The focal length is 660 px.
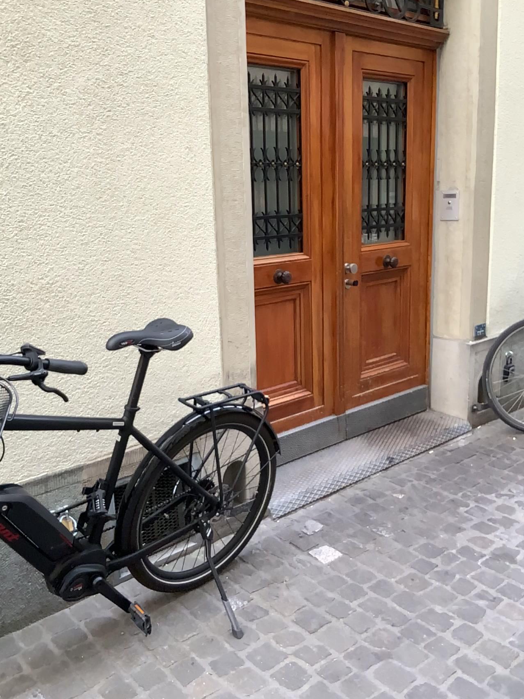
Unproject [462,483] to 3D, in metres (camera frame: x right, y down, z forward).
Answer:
(0.98, 0.65, 3.25)

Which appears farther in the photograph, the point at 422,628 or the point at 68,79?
the point at 422,628

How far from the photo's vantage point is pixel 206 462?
2.60 m

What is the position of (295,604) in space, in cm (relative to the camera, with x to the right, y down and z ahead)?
(12, 90, 235)

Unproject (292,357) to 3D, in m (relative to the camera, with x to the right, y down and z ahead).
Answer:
(0.16, 0.04, 3.43)

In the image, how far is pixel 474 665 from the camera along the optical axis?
2.06 metres

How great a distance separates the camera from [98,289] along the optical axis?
227cm

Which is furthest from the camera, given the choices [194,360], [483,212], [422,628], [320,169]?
[483,212]

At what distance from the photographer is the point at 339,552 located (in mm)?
2672

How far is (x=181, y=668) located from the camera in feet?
6.69

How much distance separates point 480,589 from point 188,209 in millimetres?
1755

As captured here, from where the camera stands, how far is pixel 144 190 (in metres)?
2.33

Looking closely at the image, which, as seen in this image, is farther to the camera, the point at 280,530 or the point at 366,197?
the point at 366,197

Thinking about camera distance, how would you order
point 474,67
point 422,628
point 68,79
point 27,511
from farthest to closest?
point 474,67 → point 422,628 → point 68,79 → point 27,511

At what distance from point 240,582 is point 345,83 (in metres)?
2.39

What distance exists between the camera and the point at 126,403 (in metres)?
2.12

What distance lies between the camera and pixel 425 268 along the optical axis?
396cm

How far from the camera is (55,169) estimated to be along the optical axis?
210cm

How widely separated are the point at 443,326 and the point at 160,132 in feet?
7.44

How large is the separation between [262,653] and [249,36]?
246 cm

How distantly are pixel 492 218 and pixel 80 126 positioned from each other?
262 centimetres

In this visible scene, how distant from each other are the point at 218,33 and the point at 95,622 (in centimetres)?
215

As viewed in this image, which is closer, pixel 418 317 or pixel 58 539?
pixel 58 539
